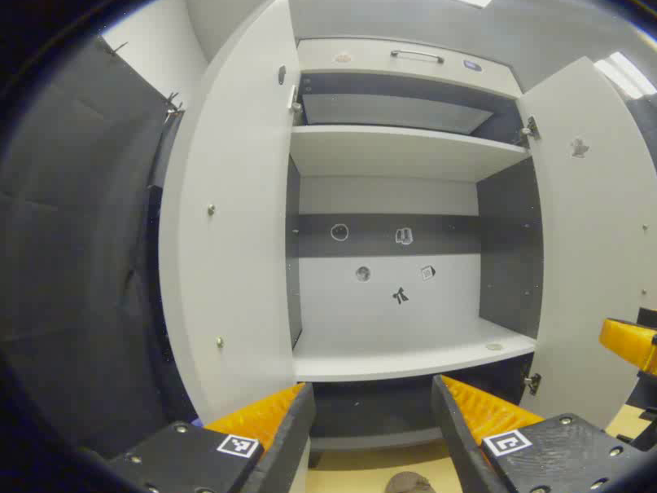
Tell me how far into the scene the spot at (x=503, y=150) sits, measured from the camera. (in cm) 40.8
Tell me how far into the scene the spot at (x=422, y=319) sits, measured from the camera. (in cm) 58.3
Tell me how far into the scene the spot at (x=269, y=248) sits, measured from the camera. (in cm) 30.1
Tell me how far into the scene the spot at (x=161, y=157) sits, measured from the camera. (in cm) 86.4
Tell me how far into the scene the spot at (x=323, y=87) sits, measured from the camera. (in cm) 51.9
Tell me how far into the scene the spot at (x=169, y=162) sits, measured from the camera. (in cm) 12.1
